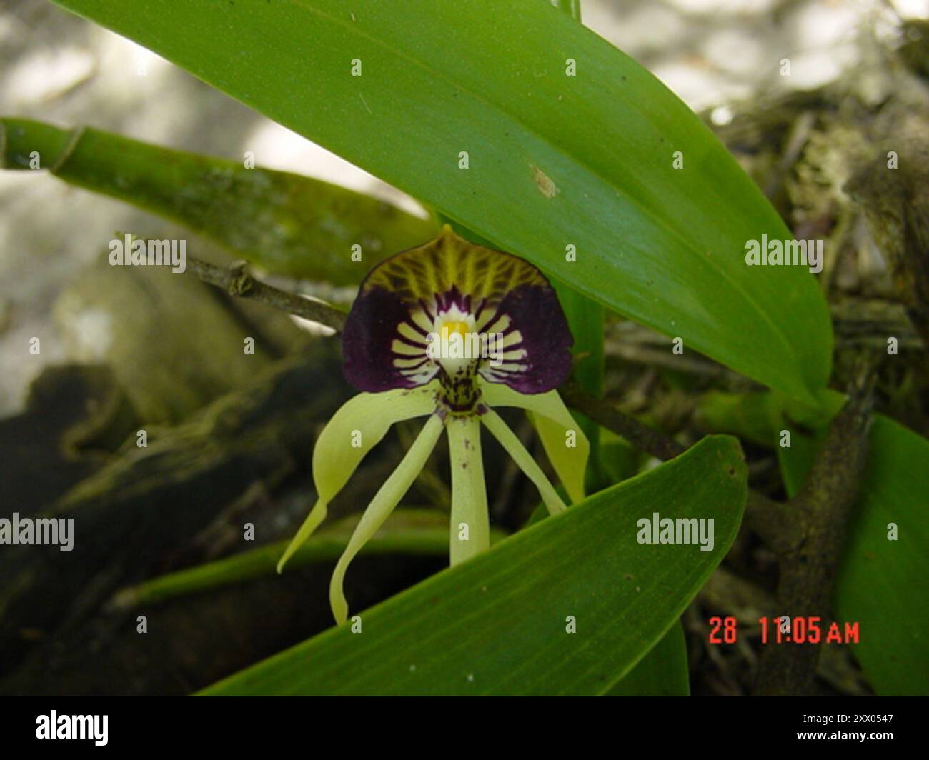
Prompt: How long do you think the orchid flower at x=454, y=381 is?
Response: 6.5 centimeters.

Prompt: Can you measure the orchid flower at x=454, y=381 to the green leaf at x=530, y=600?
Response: 4.0 centimeters.

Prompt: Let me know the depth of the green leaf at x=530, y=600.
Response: 17.7 centimeters.

